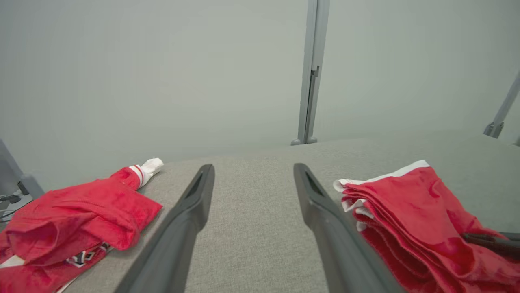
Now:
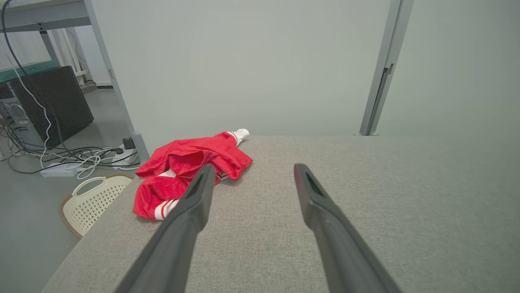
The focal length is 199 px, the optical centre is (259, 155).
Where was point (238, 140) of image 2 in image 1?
[145, 176]
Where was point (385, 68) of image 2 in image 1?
[312, 71]
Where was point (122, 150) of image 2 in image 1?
[19, 197]
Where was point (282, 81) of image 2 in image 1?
[206, 92]
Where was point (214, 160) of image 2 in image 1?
[87, 227]
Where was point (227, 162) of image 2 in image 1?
[112, 223]
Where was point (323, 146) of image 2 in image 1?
[257, 167]
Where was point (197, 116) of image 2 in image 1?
[106, 143]
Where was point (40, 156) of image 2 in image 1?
out of view
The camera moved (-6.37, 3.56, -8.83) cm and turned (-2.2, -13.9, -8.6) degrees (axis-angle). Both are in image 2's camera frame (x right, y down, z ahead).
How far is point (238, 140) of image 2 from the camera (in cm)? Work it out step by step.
Match in image 1: (145, 176)
Lens distortion: small
Without the rotation = (145, 176) rotated by (2.2, 13.9, 8.6) degrees = (201, 154)
Parallax in x = 201 - 238 = -37 px
Pixels from centre = 201 - 259 = -58 px
Depth = (focal length · move right - pixels from centre · move ahead) / parallax = (199 · (-6.37) - (-58) · (-8.83)) / (-37) = (-1267.63 - 512.14) / (-37) = -1779.77 / (-37) = 48.1 cm
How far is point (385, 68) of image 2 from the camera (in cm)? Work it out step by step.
Match in image 1: (312, 71)
Lens distortion: small
Without the rotation = (312, 71) rotated by (2.2, 13.9, 8.6) degrees = (385, 66)
Parallax in y = 66 - 68 = -2 px, too small to triangulate
Depth ≈ 69.3 cm
